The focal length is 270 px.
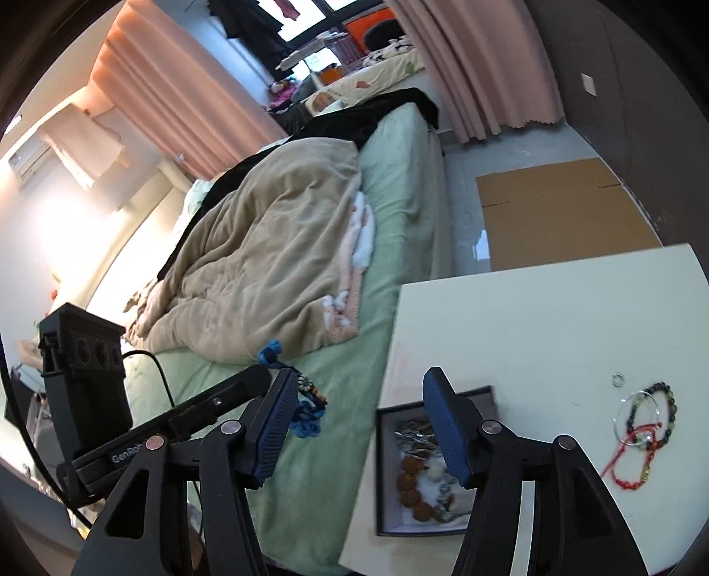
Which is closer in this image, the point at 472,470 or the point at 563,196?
the point at 472,470

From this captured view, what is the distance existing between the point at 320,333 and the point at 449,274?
0.50 m

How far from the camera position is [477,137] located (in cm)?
120.8

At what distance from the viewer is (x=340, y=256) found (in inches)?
17.87

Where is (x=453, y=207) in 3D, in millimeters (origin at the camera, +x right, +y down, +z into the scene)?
(421, -431, 1103)

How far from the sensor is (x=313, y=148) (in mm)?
588

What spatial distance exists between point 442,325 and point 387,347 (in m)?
0.08

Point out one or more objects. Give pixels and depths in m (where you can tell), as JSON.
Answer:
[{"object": "beige blanket", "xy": [275, 247], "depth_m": 0.508}, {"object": "silver chain", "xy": [411, 432]}, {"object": "small ring", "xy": [617, 378]}, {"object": "black box", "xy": [482, 390], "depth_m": 0.191}, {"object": "cream table", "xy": [531, 310], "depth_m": 0.257}]

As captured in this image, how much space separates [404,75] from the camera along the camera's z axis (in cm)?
110.3

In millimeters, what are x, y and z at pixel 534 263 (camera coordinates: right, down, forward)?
(570, -132, 747)

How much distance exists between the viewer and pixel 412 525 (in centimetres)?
17.9

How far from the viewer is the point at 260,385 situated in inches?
6.28

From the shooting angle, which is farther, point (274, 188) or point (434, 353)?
point (274, 188)

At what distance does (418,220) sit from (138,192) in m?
2.26

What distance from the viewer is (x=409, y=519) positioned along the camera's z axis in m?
0.19

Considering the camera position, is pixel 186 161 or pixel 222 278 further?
pixel 186 161

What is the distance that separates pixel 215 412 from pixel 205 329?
1.563 feet

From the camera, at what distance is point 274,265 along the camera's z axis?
0.46 m
